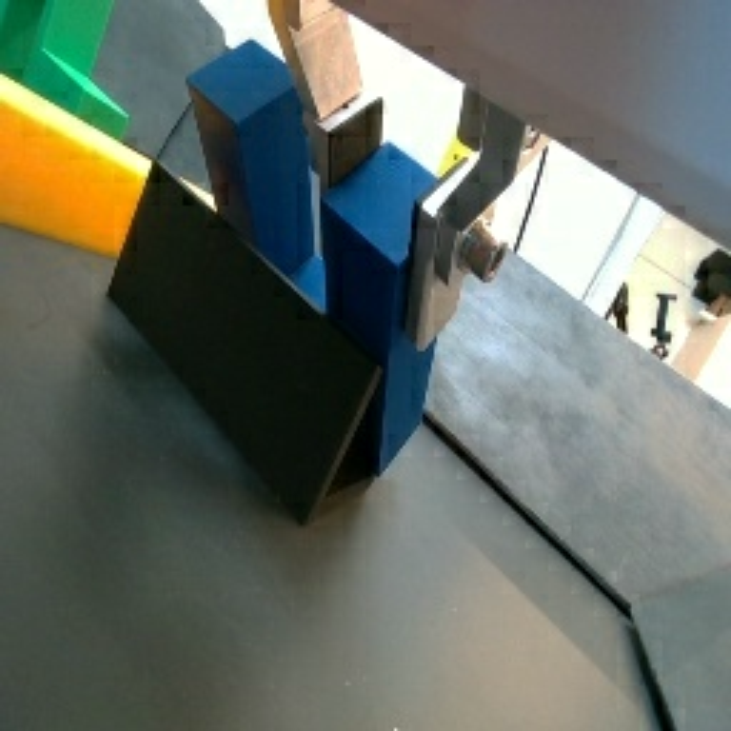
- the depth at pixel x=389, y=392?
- ~157 millimeters
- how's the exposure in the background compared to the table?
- the background is much brighter and looks washed out, while the table is fairly dark.
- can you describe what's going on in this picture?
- a metal gripper is at a blue block with two upright prongs, which sits behind a tilted black panel on a dark grey surface. part of a yellow piece and a green piece show at the upper left. a bright floor with some clutter is visible past the edge of the surface on the right.
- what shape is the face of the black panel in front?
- it's a flat rectangle, seen at a slant.
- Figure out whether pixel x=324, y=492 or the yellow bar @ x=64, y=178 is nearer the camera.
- pixel x=324, y=492
